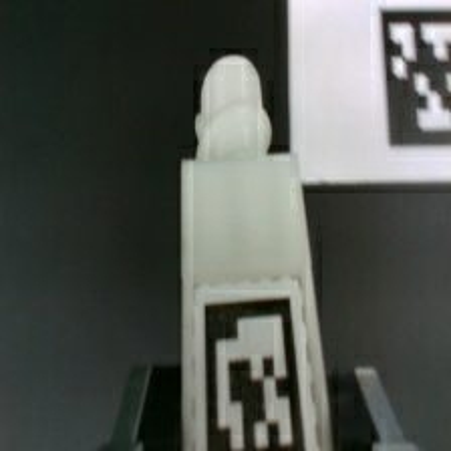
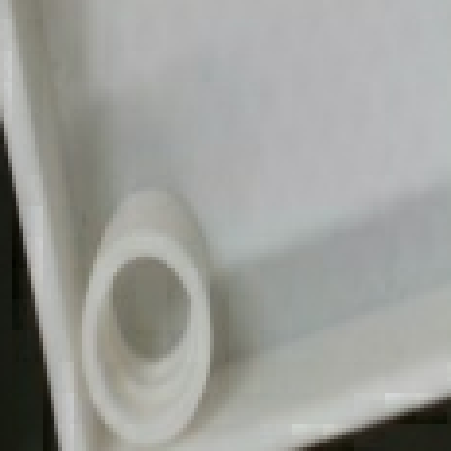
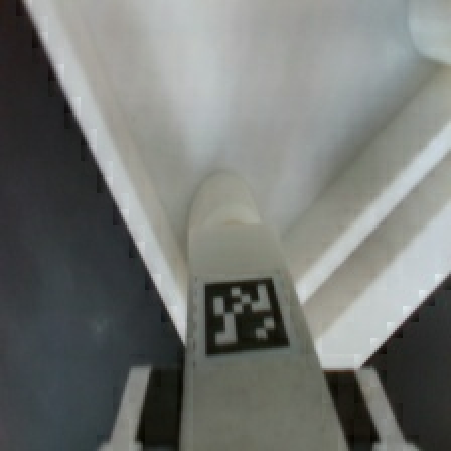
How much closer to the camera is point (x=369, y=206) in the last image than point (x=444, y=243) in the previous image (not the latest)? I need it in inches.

1.7 in

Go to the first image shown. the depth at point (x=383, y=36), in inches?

7.1 in

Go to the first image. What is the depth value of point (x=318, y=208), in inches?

6.7 in

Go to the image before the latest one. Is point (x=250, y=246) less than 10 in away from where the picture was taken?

yes

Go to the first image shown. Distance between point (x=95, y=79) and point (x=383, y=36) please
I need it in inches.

6.4 in

